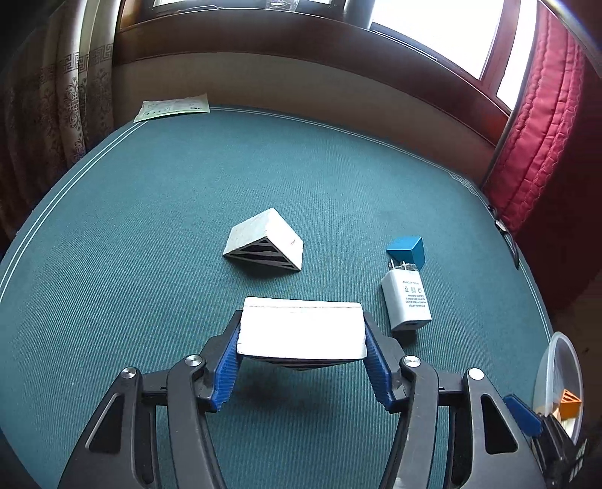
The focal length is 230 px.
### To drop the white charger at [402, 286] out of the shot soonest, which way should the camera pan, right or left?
left

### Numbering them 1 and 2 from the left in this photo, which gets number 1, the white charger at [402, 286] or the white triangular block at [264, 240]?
the white triangular block

